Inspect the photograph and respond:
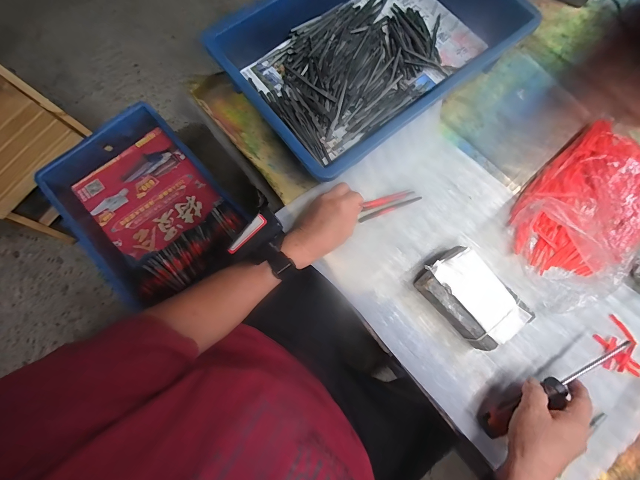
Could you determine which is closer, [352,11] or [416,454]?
[416,454]

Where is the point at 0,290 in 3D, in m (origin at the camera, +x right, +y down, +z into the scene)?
(-1.051, 0.165, 0.898)

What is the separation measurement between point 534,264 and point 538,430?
0.215 meters

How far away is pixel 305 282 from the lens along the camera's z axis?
17.57 inches

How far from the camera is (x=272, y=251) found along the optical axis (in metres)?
0.317

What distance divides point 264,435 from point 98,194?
2.288 feet

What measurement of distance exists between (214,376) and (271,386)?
60 millimetres

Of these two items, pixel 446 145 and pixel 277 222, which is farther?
pixel 446 145

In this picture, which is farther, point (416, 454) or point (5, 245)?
point (5, 245)

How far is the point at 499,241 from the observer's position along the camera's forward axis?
1.330 feet

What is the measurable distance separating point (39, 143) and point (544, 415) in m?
1.125

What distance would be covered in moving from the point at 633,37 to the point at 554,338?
1.890 ft

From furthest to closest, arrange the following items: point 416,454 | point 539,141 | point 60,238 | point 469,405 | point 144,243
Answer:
point 60,238 → point 144,243 → point 539,141 → point 416,454 → point 469,405

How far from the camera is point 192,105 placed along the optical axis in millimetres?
461

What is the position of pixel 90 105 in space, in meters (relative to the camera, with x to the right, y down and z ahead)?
(-0.849, -0.496, 1.010)

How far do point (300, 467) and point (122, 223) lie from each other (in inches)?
25.55

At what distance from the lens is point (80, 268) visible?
0.909 m

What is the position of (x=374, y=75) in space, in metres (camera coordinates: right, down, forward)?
(0.090, -0.273, 0.452)

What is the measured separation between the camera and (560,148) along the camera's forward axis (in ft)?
1.457

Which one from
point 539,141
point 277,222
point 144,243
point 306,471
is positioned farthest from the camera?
point 144,243

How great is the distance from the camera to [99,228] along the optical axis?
2.064ft

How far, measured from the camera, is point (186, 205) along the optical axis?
0.650m

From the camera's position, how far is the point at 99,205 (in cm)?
64.7
